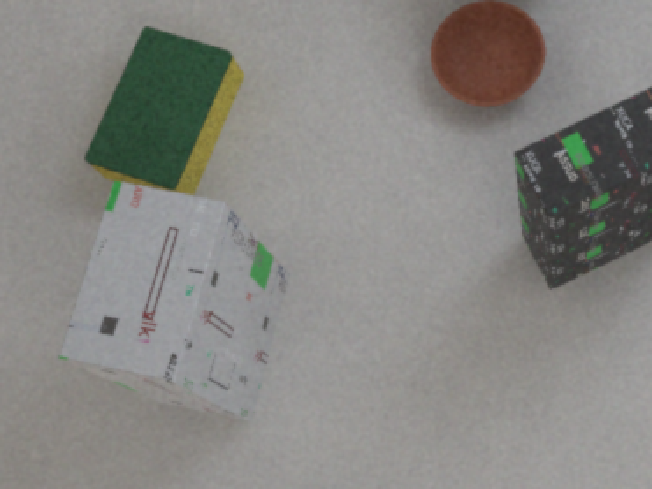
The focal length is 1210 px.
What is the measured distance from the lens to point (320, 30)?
0.873 m

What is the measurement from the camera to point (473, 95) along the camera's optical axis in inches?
32.70

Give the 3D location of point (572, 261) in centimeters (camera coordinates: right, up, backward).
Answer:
(15.2, -1.1, -74.2)

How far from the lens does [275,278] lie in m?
0.795

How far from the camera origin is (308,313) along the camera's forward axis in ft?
2.691

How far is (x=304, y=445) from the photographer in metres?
0.798

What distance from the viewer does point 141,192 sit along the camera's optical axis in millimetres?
679

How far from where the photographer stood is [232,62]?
33.22 inches

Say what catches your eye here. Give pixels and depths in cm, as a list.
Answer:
- sponge [166, 113]: 83.3 cm
- bowl [487, 53]: 84.2 cm
- box [178, 301]: 65.9 cm

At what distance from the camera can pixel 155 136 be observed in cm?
83.0
